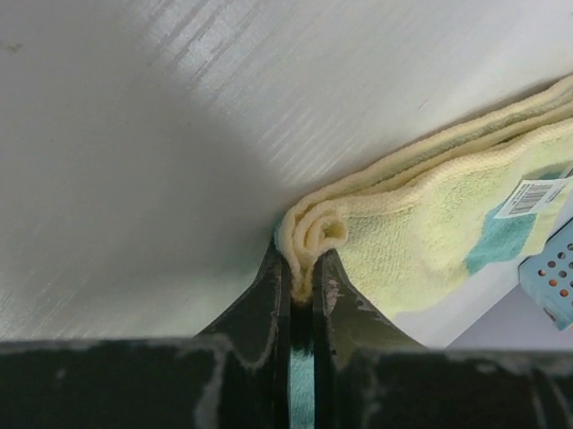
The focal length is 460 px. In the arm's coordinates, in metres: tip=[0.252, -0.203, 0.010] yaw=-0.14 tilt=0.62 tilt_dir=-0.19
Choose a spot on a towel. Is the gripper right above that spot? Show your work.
Towel: pixel (406, 220)
Where the gripper would land: (293, 239)
Gap right in the picture ≈ 0.038 m
Gap up in the picture ≈ -0.005 m (measured parallel to the ground, though from here the point appears above the landing spot)
Picture right, in the arm's axes = (cos(yaw), sin(yaw)) = (cos(-0.14), sin(-0.14)) = (0.990, -0.140)
Picture up, in the arm's axes = (-sin(yaw), cos(yaw)) = (0.140, 0.990)
Move = gap right · picture right + gap up · picture up = 0.038 · (0.990, -0.140) + (-0.005) · (0.140, 0.990) = (0.037, -0.010) m
Goal = tip + move = (0.252, -0.203) + (0.037, -0.010) = (0.289, -0.213) m
Length of the move = √(0.037² + (-0.010)²) = 0.038 m
Lined up (within 0.02 m)? 0.038 ≥ 0.02, so no
